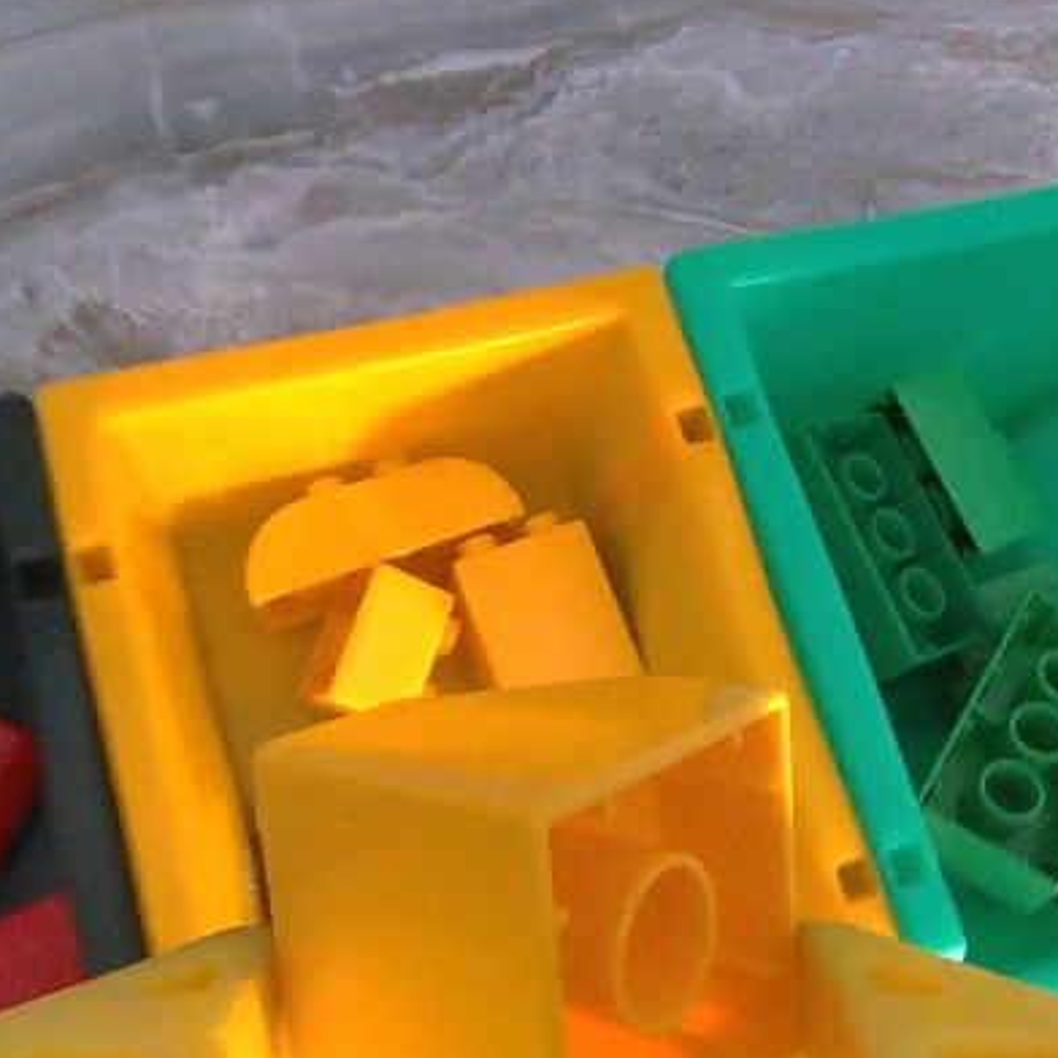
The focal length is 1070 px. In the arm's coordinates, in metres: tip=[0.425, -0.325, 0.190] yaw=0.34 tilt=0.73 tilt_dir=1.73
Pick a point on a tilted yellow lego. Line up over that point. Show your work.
Tilted yellow lego: at (431, 970)
Where the gripper would land: (536, 991)
Error right in the image ≈ -0.010 m
Error up in the image ≈ 0.002 m
Image right, in the arm's axes = (cos(yaw), sin(yaw)) = (cos(0.34), sin(0.34)) = (0.943, 0.333)
Image up, in the arm's axes = (-sin(yaw), cos(yaw)) = (-0.333, 0.943)
Move = error right × image right + error up × image up = -0.010 × (0.943, 0.333) + 0.002 × (-0.333, 0.943) = (-0.010, -0.001) m
Target = tip + move = (0.425, -0.325) + (-0.010, -0.001) = (0.415, -0.326) m
Length of the move = √((-0.010)² + (-0.001)²) = 0.010 m
Lined up before moving (within 0.02 m)? 0.010 < 0.02, so yes
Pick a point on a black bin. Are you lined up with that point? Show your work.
Black bin: at (25, 469)
Where the gripper would land: (536, 991)
Error right in the image ≈ -0.076 m
Error up in the image ≈ 0.078 m
Image right, in the arm's axes = (cos(yaw), sin(yaw)) = (cos(0.34), sin(0.34)) = (0.943, 0.333)
Image up, in the arm's axes = (-sin(yaw), cos(yaw)) = (-0.333, 0.943)
Move = error right × image right + error up × image up = -0.076 × (0.943, 0.333) + 0.078 × (-0.333, 0.943) = (-0.098, 0.048) m
Target = tip + move = (0.425, -0.325) + (-0.098, 0.048) = (0.327, -0.277) m
Length of the move = √((-0.098)² + 0.048²) = 0.109 m
Lined up (within 0.02 m)? 0.109 ≥ 0.02, so no
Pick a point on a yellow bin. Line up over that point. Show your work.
Yellow bin: at (350, 377)
Where the gripper would land: (536, 991)
Error right in the image ≈ -0.021 m
Error up in the image ≈ 0.100 m
Image right, in the arm's axes = (cos(yaw), sin(yaw)) = (cos(0.34), sin(0.34)) = (0.943, 0.333)
Image up, in the arm's axes = (-sin(yaw), cos(yaw)) = (-0.333, 0.943)
Move = error right × image right + error up × image up = -0.021 × (0.943, 0.333) + 0.100 × (-0.333, 0.943) = (-0.053, 0.087) m
Target = tip + move = (0.425, -0.325) + (-0.053, 0.087) = (0.372, -0.238) m
Length of the move = √((-0.053)² + 0.087²) = 0.102 m
Lined up before moving (within 0.02 m)? 0.102 ≥ 0.02, so no
